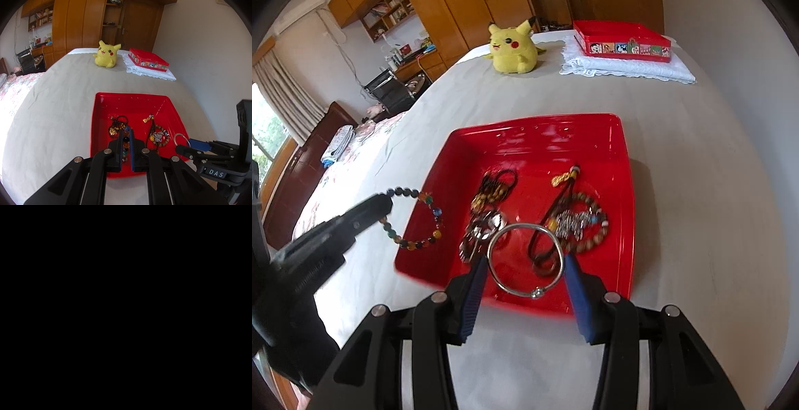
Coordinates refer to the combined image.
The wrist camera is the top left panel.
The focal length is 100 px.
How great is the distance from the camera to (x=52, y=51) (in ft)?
4.630

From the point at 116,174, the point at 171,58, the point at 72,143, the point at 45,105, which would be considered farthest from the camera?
the point at 171,58

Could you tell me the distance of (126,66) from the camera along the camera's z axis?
596 millimetres

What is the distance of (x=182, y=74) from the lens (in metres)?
1.251

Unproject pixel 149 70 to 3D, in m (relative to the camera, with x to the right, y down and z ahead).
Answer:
(0.143, -0.222, 0.546)

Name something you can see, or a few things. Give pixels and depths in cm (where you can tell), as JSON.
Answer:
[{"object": "silver bangle", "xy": [179, 134]}, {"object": "floral quilt", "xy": [14, 88]}, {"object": "folded white lace cloth", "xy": [150, 73]}, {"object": "red picture tin", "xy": [147, 59], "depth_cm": 54.0}, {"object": "gold pendant", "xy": [112, 131], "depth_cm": 26.9}, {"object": "silver charm", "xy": [159, 137], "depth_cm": 27.5}]

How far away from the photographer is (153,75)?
563 mm

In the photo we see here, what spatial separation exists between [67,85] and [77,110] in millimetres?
167

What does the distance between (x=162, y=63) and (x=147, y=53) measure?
0.192 metres

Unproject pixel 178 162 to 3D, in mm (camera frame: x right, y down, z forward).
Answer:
(42, 45, 60)

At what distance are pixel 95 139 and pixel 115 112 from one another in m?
0.118

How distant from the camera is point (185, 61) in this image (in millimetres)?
1140

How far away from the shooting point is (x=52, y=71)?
0.442 metres

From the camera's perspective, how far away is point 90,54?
2.216 ft

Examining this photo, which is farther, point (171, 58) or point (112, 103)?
point (171, 58)

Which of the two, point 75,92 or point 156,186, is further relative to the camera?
point 75,92

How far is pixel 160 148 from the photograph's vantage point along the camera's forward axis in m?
0.260

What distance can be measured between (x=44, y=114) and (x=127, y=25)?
2505 millimetres
